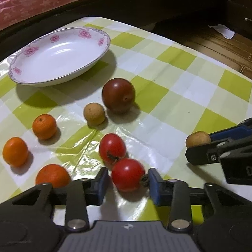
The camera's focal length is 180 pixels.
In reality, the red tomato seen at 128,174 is 2.5cm wide.
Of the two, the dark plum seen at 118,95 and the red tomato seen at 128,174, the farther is the dark plum.
